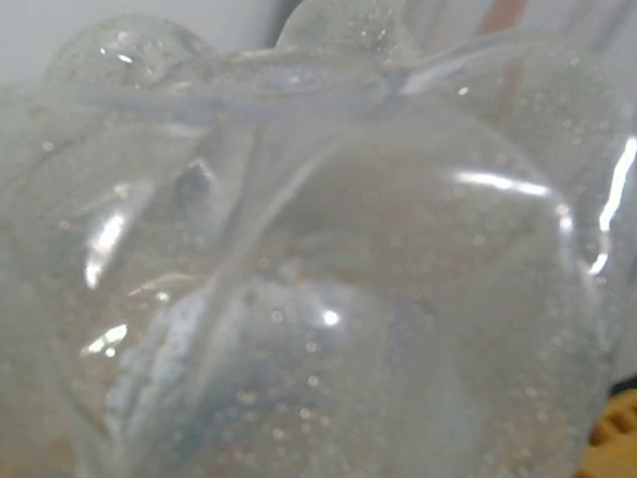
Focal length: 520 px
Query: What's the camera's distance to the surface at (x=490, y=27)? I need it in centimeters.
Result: 66.5
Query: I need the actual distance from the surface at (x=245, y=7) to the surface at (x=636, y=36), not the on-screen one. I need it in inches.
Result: 19.5
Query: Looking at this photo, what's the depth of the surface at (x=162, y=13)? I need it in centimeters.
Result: 63.7
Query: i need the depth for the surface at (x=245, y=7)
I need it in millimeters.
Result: 752
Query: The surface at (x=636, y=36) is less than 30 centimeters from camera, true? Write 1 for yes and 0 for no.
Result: 0
